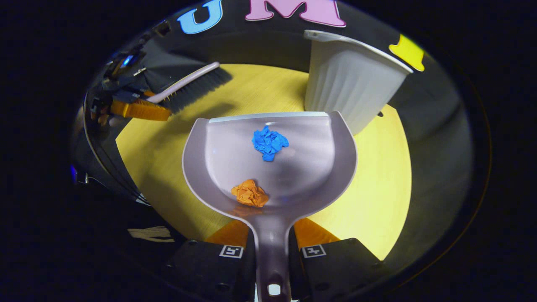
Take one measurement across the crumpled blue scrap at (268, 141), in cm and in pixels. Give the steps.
Physical size ≈ 3.6 cm
Endpoints: (258, 151), (278, 132)
Size in pixels = √((278 - 258)² + (151 - 132)²) = 28 px
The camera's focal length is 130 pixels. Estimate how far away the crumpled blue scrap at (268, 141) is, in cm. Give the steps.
Distance = focal length · physical size / size in pixels = 130 · 3.6 / 28 = 16.7 cm
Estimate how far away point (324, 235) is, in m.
0.080
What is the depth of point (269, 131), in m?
0.169
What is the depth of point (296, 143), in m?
0.164
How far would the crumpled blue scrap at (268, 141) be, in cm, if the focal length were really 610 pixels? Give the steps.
Distance = focal length · physical size / size in pixels = 610 · 3.6 / 28 = 78.4 cm
